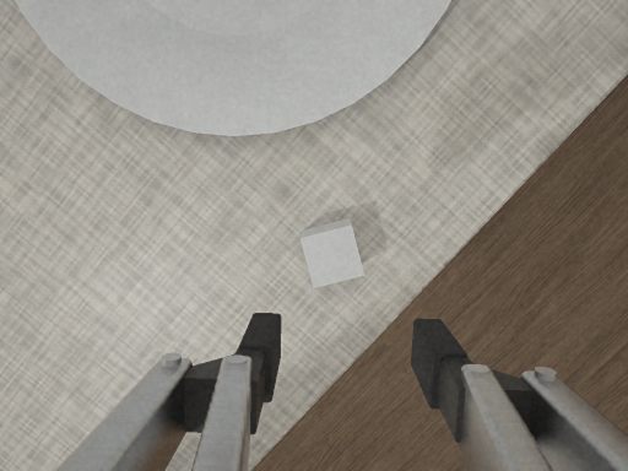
the cube at (331, 253) camera range (cm) ... 26.2
which farther point (623, 335) or point (353, 266) ... point (623, 335)
proximity winner point (601, 107) vs point (63, 157) ... point (63, 157)
the cube at (331, 253) to point (434, 63) straight line (cm) ... 12.2
depth at point (299, 308) (cm) ... 29.8
point (353, 266) ↔ point (299, 308) distance (cm) ... 5.4
distance from point (63, 157) to point (623, 335) (cm) ... 105.5
3D distance between point (601, 107) and point (140, 317) (cm) ... 92.4
